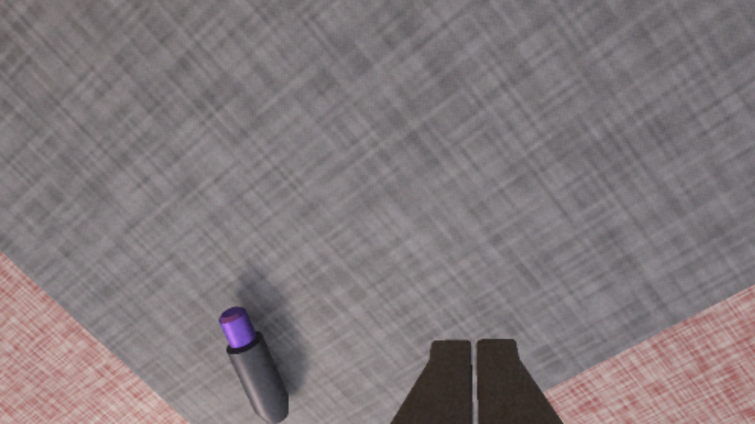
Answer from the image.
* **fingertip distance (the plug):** 0.141 meters
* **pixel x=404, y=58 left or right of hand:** left
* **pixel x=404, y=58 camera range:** 0.189 meters
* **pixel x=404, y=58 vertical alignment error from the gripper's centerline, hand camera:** up: 0.060 meters
